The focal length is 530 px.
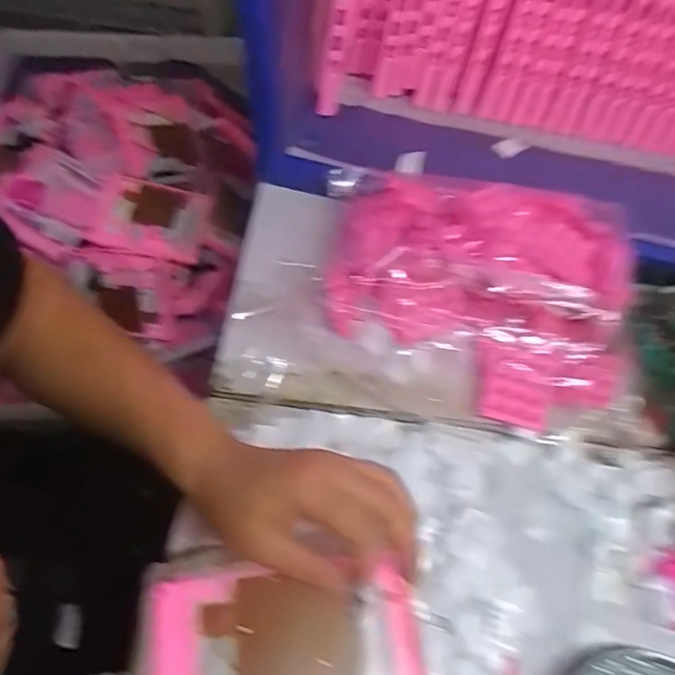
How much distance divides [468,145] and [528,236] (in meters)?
0.20

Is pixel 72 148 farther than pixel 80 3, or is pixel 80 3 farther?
pixel 80 3

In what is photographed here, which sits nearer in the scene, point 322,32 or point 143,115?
point 322,32

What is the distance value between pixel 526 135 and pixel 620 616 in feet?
1.58

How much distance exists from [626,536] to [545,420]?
104 millimetres

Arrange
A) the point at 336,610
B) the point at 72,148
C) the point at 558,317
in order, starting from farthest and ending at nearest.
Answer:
1. the point at 72,148
2. the point at 558,317
3. the point at 336,610

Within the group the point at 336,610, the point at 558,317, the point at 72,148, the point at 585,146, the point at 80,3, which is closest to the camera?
the point at 336,610

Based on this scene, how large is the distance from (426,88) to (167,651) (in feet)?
1.88

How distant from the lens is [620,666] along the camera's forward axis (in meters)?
0.36

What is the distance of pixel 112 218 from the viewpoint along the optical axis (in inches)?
32.68

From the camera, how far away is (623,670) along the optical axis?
1.176 feet

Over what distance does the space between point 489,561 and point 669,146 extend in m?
0.47

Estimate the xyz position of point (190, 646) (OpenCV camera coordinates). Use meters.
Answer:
(-0.094, 0.196, 0.338)

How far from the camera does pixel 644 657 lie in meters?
0.36

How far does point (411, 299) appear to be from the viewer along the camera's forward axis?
42.0 centimetres

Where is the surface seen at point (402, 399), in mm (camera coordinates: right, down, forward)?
(54, 51, 443)

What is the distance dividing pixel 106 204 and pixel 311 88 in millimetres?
416

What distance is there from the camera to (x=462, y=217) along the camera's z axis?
0.45 m

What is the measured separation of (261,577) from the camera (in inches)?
13.96

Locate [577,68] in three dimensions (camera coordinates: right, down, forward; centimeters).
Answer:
(24.1, -27.0, 53.3)

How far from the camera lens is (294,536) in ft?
1.00

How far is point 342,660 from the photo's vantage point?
0.34 m

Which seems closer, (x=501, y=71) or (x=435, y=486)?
(x=435, y=486)
